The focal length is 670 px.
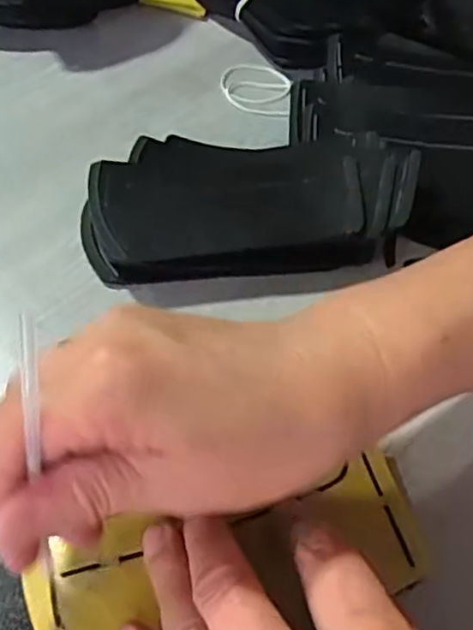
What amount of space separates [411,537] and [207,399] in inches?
4.70

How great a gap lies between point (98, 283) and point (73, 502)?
0.162 metres

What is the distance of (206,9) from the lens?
0.555 metres

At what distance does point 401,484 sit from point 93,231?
193mm

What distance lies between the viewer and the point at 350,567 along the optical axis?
20.7cm

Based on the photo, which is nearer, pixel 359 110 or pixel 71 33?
pixel 359 110

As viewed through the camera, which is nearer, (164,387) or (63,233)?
(164,387)

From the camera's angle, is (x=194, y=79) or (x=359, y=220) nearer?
(x=359, y=220)

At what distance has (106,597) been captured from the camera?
0.779ft

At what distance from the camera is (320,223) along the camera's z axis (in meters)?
0.344

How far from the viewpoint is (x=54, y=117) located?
0.442 meters

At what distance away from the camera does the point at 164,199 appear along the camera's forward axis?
0.351 m

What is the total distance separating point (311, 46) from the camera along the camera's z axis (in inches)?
19.24

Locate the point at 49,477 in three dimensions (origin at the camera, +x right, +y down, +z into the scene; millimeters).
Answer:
(-57, 49, 203)

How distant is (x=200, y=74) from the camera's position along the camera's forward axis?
49.9cm

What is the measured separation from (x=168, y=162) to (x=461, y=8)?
0.891ft

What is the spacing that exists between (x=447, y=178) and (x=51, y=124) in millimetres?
253

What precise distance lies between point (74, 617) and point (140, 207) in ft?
0.647

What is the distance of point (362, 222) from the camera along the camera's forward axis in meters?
0.345

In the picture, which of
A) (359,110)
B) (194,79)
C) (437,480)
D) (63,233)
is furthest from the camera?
(194,79)

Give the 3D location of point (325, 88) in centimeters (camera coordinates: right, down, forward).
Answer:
(5.5, -14.1, 41.8)

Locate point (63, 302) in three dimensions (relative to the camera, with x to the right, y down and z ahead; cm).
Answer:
(-8.8, -0.6, 33.5)

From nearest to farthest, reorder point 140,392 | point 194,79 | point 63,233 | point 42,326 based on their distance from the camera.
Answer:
point 140,392, point 42,326, point 63,233, point 194,79
